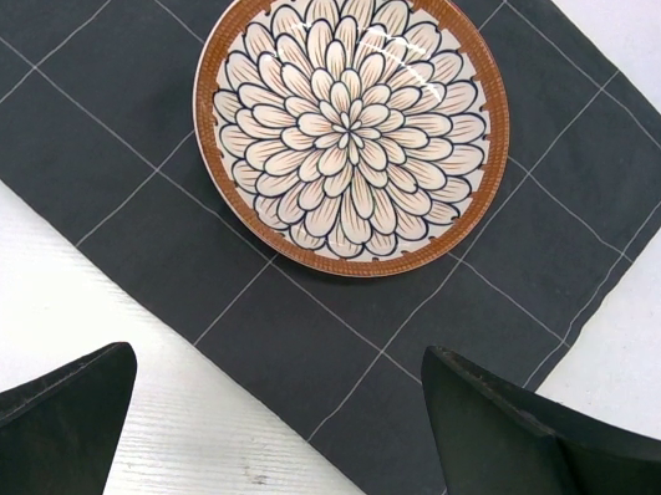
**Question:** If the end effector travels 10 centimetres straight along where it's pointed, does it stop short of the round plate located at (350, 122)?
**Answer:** yes

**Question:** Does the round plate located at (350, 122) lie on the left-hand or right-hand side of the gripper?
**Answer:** right

